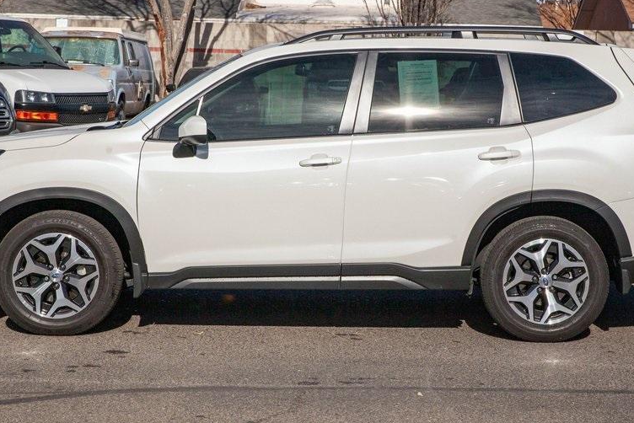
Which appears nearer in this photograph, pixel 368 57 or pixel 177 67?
pixel 368 57

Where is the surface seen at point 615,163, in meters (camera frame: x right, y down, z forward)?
(1.72, -0.28, 6.05)

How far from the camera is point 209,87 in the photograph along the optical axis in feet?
20.2

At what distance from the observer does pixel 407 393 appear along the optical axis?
17.2 feet

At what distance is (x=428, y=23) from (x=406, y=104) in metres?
20.6

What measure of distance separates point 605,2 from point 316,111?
108 feet

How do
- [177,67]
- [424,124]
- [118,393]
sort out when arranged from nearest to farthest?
[118,393] < [424,124] < [177,67]

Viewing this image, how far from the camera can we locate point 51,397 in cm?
512

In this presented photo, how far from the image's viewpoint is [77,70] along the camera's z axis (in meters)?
16.9

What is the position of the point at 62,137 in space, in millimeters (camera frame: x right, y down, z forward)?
(-1521, -441, 6231)

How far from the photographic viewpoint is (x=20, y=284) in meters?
6.15

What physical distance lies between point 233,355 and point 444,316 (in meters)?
1.64

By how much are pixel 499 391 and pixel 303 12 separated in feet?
104

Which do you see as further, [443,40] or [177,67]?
[177,67]

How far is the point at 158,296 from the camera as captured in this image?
24.3ft

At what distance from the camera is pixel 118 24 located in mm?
32502

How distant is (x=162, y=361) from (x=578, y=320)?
2411mm

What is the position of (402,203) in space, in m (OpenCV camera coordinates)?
(0.49, -0.05, 6.02)

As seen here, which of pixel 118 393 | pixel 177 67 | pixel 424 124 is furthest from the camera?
pixel 177 67

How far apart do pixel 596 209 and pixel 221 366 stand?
2324 mm

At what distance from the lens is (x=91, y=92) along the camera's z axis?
49.9 feet

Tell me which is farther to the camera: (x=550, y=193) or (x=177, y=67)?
(x=177, y=67)

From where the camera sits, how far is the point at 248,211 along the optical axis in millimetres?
6006
